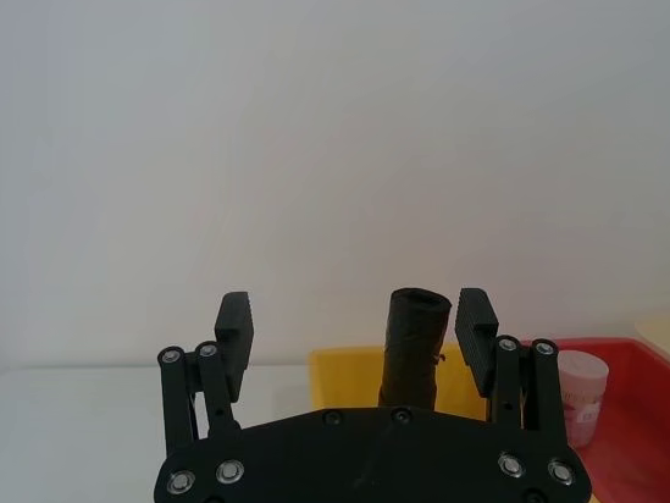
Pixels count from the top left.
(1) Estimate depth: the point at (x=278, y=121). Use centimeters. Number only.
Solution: 51.9
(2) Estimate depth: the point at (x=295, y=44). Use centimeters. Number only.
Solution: 50.2
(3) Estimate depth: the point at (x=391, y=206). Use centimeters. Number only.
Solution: 54.5
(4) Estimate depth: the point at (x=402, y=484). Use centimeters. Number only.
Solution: 10.3
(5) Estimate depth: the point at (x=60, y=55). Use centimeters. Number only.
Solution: 49.5
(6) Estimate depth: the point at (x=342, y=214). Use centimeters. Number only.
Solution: 54.4
